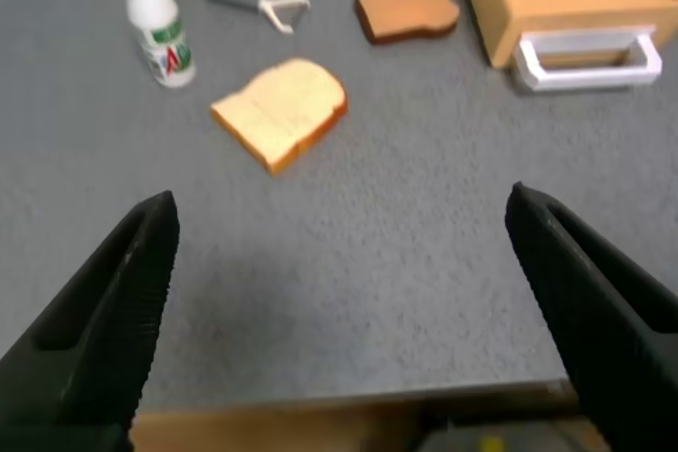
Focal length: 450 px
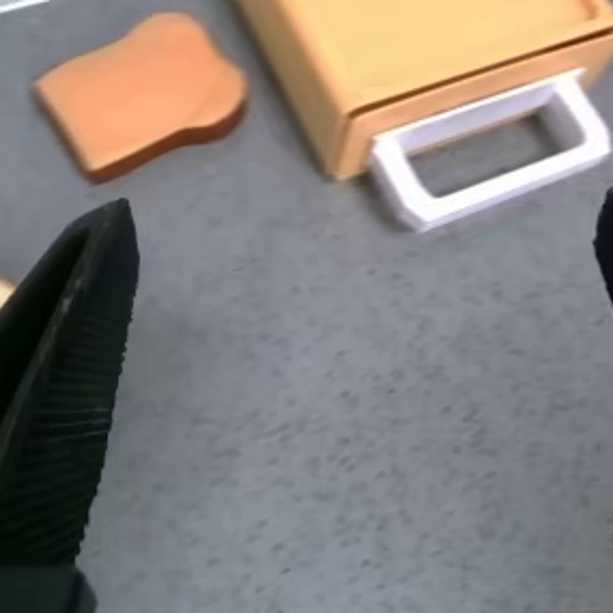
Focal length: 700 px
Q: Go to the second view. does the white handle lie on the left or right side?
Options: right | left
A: right
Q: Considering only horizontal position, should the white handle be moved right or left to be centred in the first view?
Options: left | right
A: left
